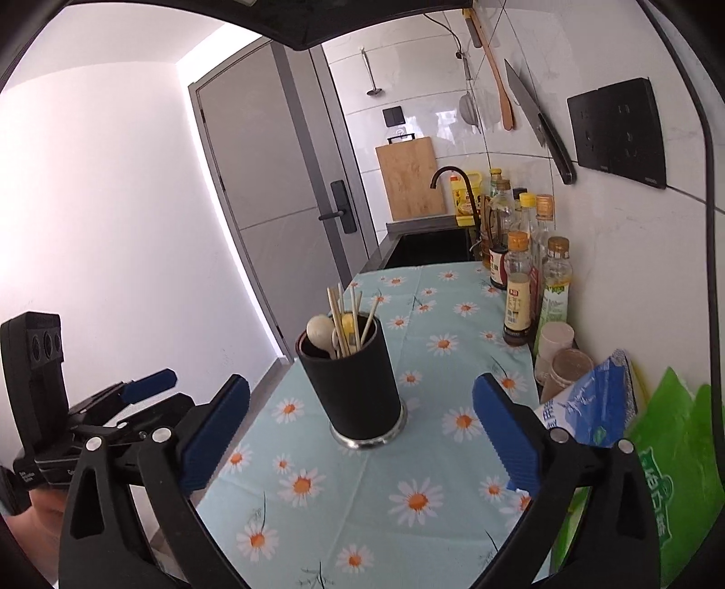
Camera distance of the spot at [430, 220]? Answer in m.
about 1.23 m

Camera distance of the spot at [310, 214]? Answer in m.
about 1.45 m

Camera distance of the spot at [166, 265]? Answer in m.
about 1.27 m

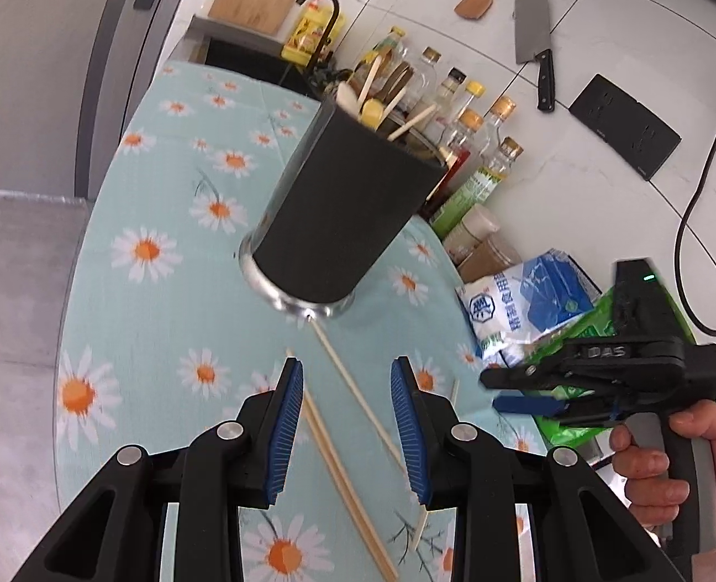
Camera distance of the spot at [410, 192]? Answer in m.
about 0.23 m

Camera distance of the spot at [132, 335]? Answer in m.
about 0.20 m

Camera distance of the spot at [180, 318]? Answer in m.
about 0.23 m

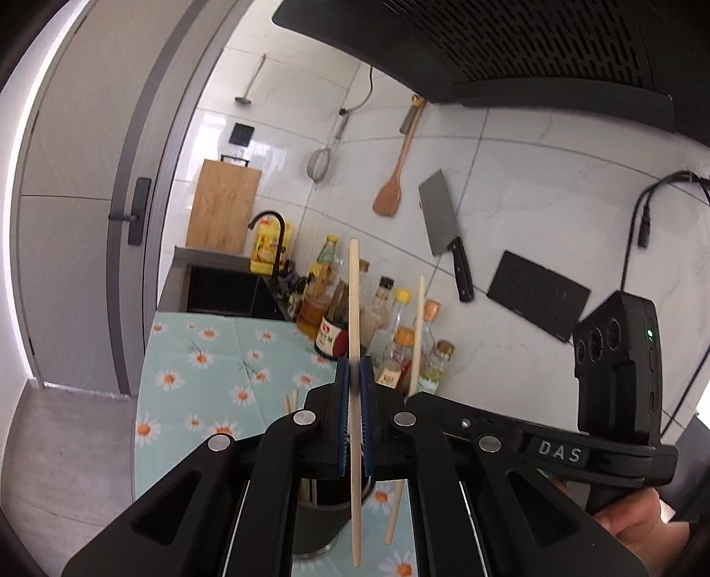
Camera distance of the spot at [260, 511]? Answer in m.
about 0.04 m

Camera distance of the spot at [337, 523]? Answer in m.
about 0.18 m

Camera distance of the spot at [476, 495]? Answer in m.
about 0.06 m

